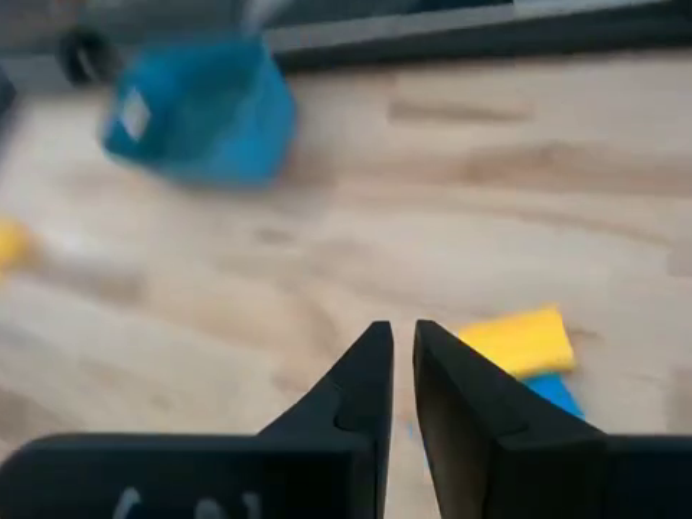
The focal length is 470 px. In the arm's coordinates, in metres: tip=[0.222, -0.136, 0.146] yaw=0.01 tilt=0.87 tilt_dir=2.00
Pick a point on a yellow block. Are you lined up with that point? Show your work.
Yellow block: at (515, 343)
Spot straight below the gripper: (513, 410)
Gap right in the image ≈ 0.008 m
Gap up in the image ≈ 0.028 m
Image right, in the arm's axes = (cos(yaw), sin(yaw)) = (cos(0.01), sin(0.01)) = (1.000, 0.010)
Image up, in the arm's axes = (-sin(yaw), cos(yaw)) = (-0.010, 1.000)
Move = gap right × image right + gap up × image up = 0.008 × (1.000, 0.010) + 0.028 × (-0.010, 1.000) = (0.008, 0.028) m
New position = tip + move = (0.222, -0.136) + (0.008, 0.028) = (0.230, -0.108) m
Length of the move = √(0.008² + 0.028²) = 0.029 m
Lined up (within 0.02 m)? 0.029 ≥ 0.02, so no
